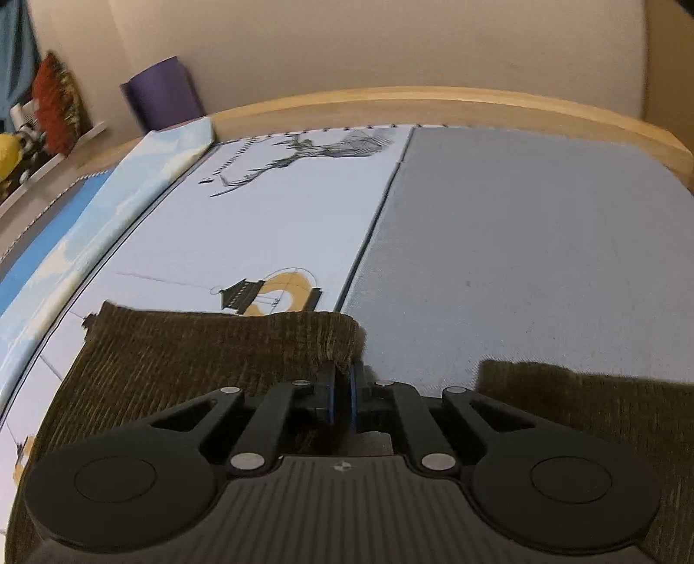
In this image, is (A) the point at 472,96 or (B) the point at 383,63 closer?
(A) the point at 472,96

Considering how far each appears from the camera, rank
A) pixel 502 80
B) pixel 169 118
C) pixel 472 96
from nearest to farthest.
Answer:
pixel 472 96 < pixel 502 80 < pixel 169 118

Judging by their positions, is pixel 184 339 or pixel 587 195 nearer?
pixel 184 339

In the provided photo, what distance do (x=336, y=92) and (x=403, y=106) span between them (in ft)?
0.388

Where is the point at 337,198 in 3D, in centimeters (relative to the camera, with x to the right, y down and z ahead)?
(-0.7, -8.4, 28.0)

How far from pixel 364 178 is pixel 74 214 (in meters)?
0.698

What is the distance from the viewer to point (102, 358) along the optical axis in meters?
0.198

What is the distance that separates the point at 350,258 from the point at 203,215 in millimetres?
197

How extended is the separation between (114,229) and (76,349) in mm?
207

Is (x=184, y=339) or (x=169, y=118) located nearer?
(x=184, y=339)

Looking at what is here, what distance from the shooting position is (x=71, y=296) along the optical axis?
0.979ft

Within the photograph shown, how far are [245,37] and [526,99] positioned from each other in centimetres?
76.9

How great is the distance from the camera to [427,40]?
0.555m

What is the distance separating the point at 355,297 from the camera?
7.93 inches

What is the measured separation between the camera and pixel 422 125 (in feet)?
1.175

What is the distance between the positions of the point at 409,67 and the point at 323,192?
1.904 ft

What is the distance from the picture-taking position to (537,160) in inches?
10.59

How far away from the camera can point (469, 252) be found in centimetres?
20.6

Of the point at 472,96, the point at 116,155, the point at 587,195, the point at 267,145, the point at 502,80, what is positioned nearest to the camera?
the point at 587,195

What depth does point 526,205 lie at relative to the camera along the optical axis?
0.228m

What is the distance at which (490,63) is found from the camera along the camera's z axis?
21.34 inches

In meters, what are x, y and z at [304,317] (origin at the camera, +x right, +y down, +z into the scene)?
(-0.022, 0.013, 0.171)

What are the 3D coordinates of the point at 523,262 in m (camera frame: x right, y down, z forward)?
(0.118, -0.020, 0.191)
